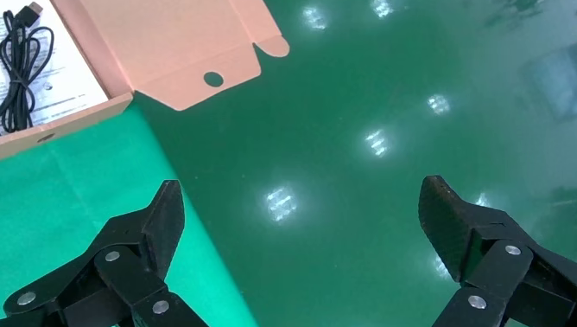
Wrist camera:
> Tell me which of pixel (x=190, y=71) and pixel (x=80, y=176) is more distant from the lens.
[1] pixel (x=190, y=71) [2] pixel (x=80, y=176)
[1]
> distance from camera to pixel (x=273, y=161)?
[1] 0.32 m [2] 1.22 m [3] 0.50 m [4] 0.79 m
[3]
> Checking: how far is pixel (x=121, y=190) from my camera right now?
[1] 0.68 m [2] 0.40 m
[2]
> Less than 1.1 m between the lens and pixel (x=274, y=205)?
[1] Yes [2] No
[1]
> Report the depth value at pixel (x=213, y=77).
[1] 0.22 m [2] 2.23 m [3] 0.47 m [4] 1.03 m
[3]
